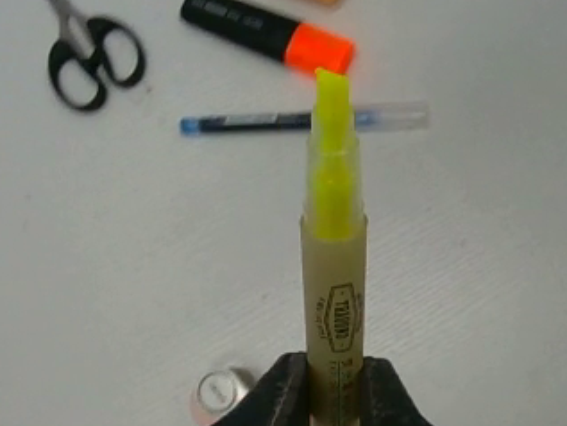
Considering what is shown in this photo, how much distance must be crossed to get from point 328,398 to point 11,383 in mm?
330

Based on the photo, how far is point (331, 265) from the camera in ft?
0.37

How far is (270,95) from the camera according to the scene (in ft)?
1.37

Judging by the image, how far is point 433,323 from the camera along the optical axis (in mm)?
364

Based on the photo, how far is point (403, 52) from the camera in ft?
1.33

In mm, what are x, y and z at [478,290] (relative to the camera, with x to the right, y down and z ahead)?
(104, 41, 363)

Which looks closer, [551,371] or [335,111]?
[335,111]

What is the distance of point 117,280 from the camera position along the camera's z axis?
41.1 centimetres

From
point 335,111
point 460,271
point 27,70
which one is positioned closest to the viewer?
point 335,111

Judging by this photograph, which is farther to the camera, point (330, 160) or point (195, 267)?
point (195, 267)

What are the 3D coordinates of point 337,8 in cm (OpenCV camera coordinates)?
(3.2, -11.8, 42.1)

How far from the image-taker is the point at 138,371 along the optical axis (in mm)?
395

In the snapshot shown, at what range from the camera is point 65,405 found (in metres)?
0.40

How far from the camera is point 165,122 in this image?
16.85 inches

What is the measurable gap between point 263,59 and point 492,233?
0.548ft

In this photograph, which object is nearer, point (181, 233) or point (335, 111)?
point (335, 111)

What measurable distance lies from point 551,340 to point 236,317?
6.71 inches

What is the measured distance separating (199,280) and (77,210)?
0.09m

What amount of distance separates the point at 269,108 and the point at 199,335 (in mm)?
136

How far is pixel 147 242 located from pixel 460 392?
0.20m

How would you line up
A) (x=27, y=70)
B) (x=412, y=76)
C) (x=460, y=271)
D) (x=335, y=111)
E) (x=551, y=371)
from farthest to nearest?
(x=27, y=70), (x=412, y=76), (x=460, y=271), (x=551, y=371), (x=335, y=111)

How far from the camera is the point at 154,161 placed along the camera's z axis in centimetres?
42.4

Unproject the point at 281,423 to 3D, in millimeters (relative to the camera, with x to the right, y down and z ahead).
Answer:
(0, 31, 102)
